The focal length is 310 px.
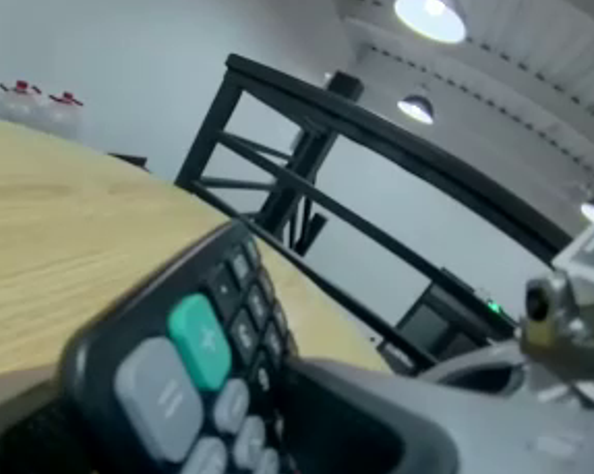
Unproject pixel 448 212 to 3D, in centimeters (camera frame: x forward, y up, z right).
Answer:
(549.2, 38.8, 257.6)

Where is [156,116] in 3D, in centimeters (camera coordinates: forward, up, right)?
(216.7, 95.9, -105.5)

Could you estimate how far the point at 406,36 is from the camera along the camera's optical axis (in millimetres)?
3737

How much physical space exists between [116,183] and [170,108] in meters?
2.327

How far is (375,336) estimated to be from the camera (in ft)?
21.226

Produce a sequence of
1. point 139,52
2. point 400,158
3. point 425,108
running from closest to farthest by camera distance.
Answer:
point 400,158 < point 139,52 < point 425,108

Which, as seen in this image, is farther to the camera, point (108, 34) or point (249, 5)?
point (249, 5)

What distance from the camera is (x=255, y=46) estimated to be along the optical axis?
2716mm

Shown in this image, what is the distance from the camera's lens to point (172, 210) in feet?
1.073

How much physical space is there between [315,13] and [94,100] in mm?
2863

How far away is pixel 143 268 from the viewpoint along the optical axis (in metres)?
0.205

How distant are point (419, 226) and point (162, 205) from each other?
18.942 feet

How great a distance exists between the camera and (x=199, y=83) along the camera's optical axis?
7.778 feet

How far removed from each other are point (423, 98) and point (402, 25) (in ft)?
3.194

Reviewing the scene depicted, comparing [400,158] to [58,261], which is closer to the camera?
[58,261]

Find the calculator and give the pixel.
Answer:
[214,419]

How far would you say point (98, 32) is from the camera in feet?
4.340

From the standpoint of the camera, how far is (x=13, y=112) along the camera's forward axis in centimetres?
102.6
